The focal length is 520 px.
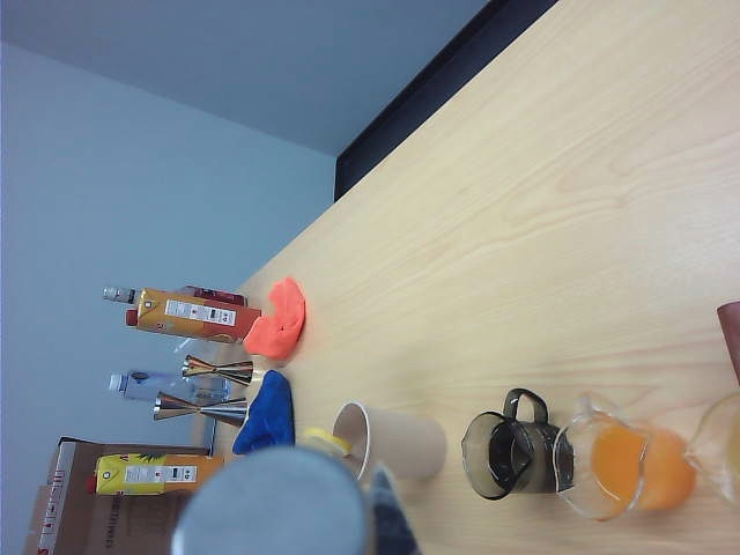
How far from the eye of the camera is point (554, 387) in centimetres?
41.4

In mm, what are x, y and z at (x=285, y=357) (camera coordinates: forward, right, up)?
(902, -157, -141)

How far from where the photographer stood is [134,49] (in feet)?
6.759

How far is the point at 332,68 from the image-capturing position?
7.216ft

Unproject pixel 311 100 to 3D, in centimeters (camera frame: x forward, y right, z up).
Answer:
(237.1, -29.3, 79.1)

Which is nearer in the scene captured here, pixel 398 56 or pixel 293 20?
pixel 293 20

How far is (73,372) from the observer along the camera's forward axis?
1.798 metres

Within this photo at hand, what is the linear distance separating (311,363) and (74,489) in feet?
1.926

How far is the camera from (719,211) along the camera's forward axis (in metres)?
0.332

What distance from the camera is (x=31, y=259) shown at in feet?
6.006

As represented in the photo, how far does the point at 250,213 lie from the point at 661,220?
2166 millimetres

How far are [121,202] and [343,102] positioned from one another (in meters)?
1.041

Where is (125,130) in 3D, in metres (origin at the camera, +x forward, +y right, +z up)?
(2.172, -1.032, 0.599)

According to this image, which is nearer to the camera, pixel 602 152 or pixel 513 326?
pixel 602 152

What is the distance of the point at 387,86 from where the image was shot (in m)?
2.317

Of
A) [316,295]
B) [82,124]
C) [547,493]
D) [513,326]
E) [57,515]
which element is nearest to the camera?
[547,493]

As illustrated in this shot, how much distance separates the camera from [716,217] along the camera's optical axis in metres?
0.333

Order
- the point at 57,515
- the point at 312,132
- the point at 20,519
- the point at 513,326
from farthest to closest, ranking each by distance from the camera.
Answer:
the point at 312,132 > the point at 20,519 > the point at 57,515 > the point at 513,326

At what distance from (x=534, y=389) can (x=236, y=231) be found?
2039 millimetres

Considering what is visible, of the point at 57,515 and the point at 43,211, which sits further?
the point at 43,211

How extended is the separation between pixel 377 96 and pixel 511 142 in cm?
198.4

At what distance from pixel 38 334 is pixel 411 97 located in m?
1.734

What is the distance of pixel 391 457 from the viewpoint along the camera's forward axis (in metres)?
0.469
